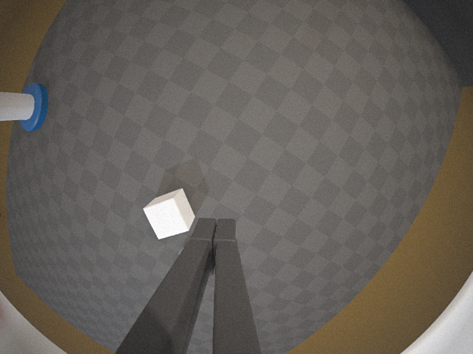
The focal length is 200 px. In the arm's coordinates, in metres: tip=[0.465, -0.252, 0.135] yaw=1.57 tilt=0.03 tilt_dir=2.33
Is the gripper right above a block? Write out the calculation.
Block: at (169, 214)
Going straight down, the gripper lands at: (227, 175)
Gap right in the image ≈ -0.065 m
Gap up in the image ≈ -0.037 m
Image right, in the arm's axes = (cos(yaw), sin(yaw)) = (cos(1.57), sin(1.57)) = (0.001, 1.000)
Image up, in the arm's axes = (-sin(yaw), cos(yaw)) = (-1.000, 0.001)
Move = gap right · image right + gap up · image up = -0.065 · (0.001, 1.000) + (-0.037) · (-1.000, 0.001) = (0.037, -0.065) m
New position = tip + move = (0.465, -0.252) + (0.037, -0.065) = (0.502, -0.317) m
Distance to move = √(0.037² + (-0.065)²) = 0.075 m
Lined up (within 0.02 m)? 0.075 ≥ 0.02, so no
